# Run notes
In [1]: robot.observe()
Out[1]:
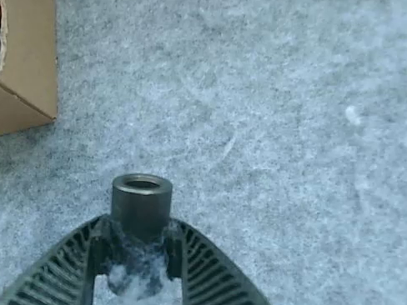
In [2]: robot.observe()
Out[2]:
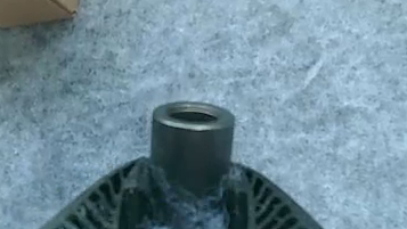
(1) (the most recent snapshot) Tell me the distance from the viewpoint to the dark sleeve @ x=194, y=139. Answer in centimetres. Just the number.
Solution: 10.8
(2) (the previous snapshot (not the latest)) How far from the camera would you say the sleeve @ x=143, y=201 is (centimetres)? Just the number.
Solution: 10.7
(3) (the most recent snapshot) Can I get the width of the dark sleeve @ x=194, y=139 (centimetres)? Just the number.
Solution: 1.8
